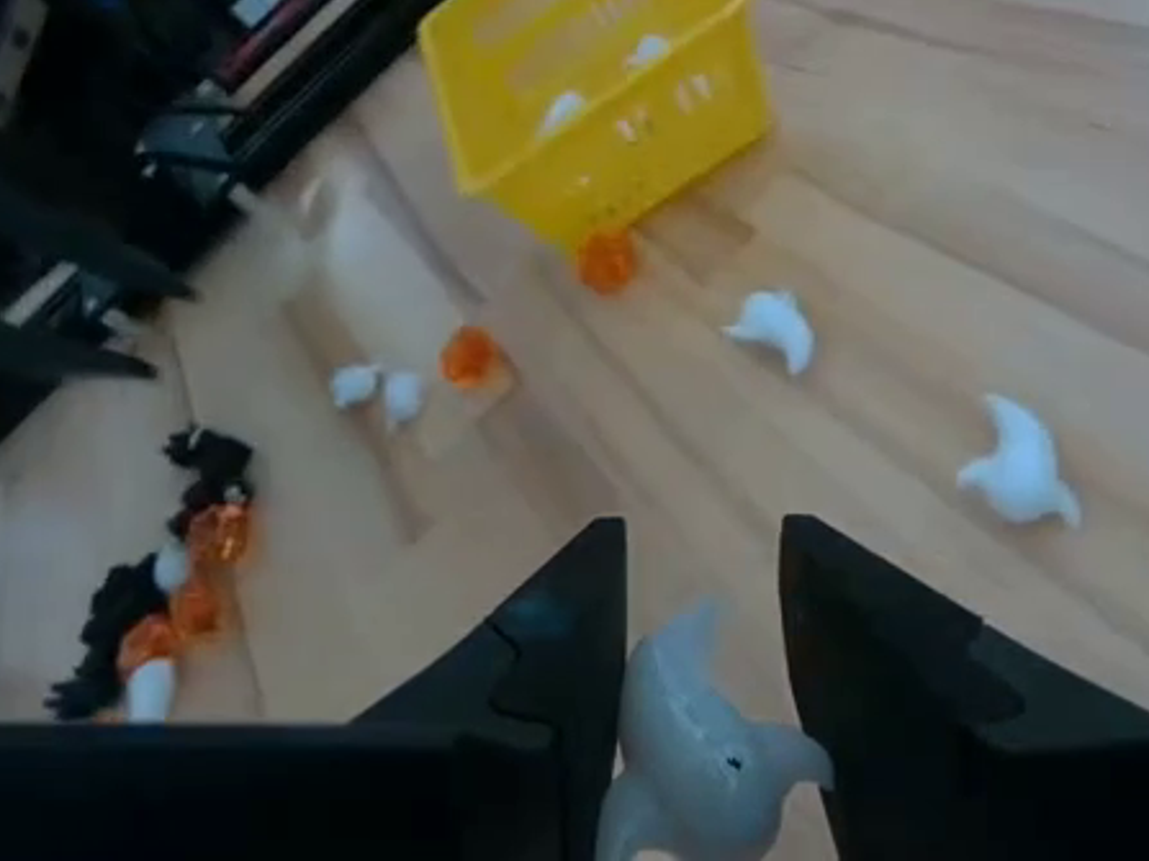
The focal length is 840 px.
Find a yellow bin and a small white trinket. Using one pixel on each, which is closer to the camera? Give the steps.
Yellow bin: at (592, 55), depth ≈ 38.3 cm
Small white trinket: at (1014, 476), depth ≈ 18.3 cm
Compare the depths: 18.3 < 38.3
Closer: small white trinket
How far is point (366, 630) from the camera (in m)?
0.272
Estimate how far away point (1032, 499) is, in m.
0.180
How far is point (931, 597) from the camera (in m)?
0.079
